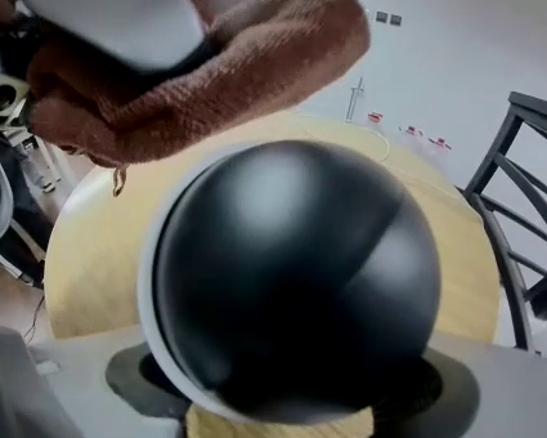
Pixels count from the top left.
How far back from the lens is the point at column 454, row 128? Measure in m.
Close to 1.261 meters.
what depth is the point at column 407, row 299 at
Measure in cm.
The depth is 6.1 centimeters.
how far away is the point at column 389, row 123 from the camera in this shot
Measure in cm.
Approximately 154.5 centimeters.
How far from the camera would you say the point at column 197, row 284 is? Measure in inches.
Roughly 2.8 inches.
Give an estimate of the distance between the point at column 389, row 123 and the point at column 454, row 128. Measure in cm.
Estimated: 63.0 centimeters.
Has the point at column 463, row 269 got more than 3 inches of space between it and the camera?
yes
